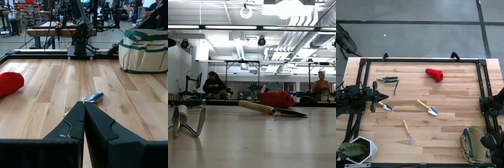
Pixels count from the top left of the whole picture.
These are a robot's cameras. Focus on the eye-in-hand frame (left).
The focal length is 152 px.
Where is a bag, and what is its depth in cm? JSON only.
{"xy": [149, 50], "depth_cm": 52.4}
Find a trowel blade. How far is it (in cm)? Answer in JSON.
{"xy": [93, 97], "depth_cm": 41.2}
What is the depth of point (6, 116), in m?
0.366
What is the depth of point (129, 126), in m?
0.332
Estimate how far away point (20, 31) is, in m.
4.263
